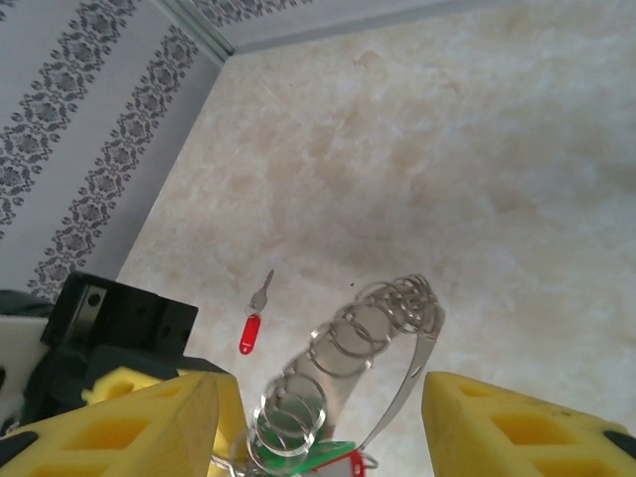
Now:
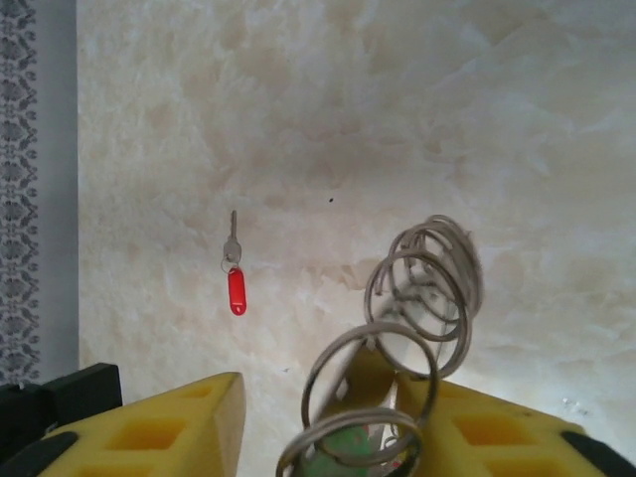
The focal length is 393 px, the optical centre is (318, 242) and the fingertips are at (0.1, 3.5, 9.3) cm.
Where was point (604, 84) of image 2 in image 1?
[562, 262]
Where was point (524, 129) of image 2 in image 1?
[504, 276]
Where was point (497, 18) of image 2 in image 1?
[503, 198]
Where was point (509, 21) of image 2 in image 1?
[510, 203]
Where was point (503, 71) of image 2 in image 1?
[499, 232]
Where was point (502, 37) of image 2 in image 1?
[504, 211]
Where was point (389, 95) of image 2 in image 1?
[417, 224]
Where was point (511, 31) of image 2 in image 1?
[510, 209]
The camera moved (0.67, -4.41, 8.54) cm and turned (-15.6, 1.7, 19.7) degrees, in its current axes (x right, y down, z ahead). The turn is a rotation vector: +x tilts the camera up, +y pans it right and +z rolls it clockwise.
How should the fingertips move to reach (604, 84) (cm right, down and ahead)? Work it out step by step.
Match in image 1: (562, 262)
Lens distortion: small
With the camera's turn undone = (562, 262) rotated by (15.6, -1.7, -19.7) degrees = (532, 70)
Shift in x = 532 - 604 = -72 px
Pixels from centre = 532 - 318 = 214 px
Depth = (focal length * move right - pixels from centre * move ahead) / shift = (393 * 0.67 - 214 * 8.54) / (-72) = (263.31 - 1827.56) / (-72) = -1564.25 / (-72) = 21.7 cm
Right of the camera ~ 16.1 cm
Down from the camera ~ -8.9 cm
From the fingertips = (right, down, depth) - fingertips = (16.1, -8.9, 21.7) - (0.1, 3.5, 9.3) = (16.0, -12.4, 12.4) cm
Between the fingers? no
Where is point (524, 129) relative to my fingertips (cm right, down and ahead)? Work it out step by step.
Match in image 1: (504, 276)
Lens distortion: small
With the camera's turn undone = (504, 276) rotated by (15.6, -1.7, -19.7) degrees = (478, 106)
Shift in x = 478 - 524 = -46 px
Pixels from centre = 478 - 318 = 160 px
Depth = (focal length * move right - pixels from centre * move ahead) / shift = (393 * 0.67 - 160 * 8.54) / (-46) = (263.31 - 1366.4) / (-46) = -1103.09 / (-46) = 24.0 cm
Right of the camera ~ 12.7 cm
Down from the camera ~ -7.0 cm
From the fingertips = (right, down, depth) - fingertips = (12.7, -7.0, 24.0) - (0.1, 3.5, 9.3) = (12.6, -10.5, 14.7) cm
Between the fingers? no
